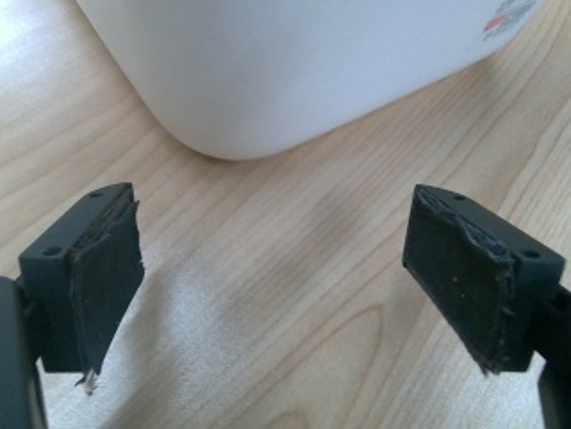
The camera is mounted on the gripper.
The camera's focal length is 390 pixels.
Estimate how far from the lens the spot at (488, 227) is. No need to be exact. about 8 centimeters
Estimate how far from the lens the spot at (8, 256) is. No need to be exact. about 11 centimeters
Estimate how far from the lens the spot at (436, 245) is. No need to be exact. about 10 centimeters
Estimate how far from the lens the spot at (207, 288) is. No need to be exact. about 12 centimeters
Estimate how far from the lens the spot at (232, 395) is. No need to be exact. about 11 centimeters
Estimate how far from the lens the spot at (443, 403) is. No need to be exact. about 11 centimeters
